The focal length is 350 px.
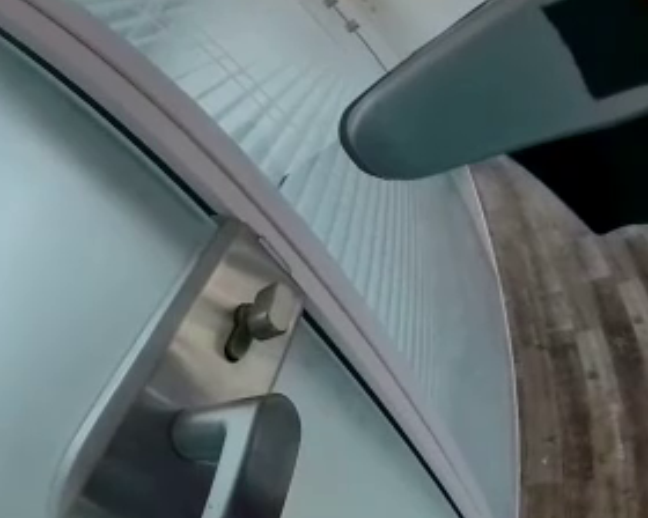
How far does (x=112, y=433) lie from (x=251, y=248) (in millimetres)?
136

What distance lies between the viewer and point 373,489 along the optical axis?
0.896 feet

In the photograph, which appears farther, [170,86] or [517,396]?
[517,396]

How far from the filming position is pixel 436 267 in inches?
26.88

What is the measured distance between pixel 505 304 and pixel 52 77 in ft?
5.069

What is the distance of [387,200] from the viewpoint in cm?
57.3

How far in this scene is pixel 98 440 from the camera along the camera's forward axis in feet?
0.348

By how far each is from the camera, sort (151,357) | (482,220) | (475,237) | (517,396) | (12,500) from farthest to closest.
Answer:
1. (482,220)
2. (475,237)
3. (517,396)
4. (151,357)
5. (12,500)

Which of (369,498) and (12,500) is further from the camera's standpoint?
(369,498)

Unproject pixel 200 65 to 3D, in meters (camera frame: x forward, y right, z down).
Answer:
(0.303, -0.096, -0.178)

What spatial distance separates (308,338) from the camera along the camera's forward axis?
262 mm

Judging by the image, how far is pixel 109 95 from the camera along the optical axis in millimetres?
180

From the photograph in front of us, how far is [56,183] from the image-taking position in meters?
0.149

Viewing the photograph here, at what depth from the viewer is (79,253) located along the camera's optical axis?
0.471ft

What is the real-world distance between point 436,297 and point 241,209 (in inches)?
18.15

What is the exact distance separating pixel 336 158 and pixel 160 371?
37.9cm

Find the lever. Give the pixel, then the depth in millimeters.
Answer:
(237, 491), 74 millimeters

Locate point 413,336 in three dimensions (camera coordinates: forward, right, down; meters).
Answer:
(0.454, 0.114, 0.092)
